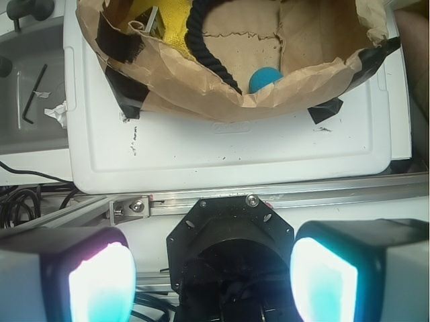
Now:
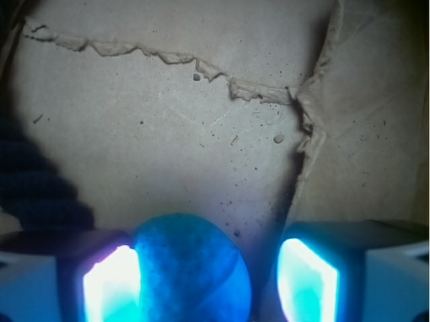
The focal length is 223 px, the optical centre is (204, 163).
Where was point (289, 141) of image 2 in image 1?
[278, 47]
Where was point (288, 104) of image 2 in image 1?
[275, 37]
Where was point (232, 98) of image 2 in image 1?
[259, 40]
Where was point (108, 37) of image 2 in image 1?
[223, 33]
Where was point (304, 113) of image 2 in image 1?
[279, 38]
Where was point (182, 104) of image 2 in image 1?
[246, 45]
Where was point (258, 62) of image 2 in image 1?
[264, 28]
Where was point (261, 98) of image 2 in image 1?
[267, 38]
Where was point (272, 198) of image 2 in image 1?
[276, 63]
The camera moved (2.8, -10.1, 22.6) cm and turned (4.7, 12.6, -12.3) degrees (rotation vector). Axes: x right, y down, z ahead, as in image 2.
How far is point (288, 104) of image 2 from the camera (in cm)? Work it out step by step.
Match in image 1: (275, 37)
Lens distortion: too large to triangulate
Depth: about 7.7 cm
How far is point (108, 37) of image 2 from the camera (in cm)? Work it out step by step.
Match in image 1: (223, 33)
Lens distortion: too large to triangulate
Depth: about 7.2 cm
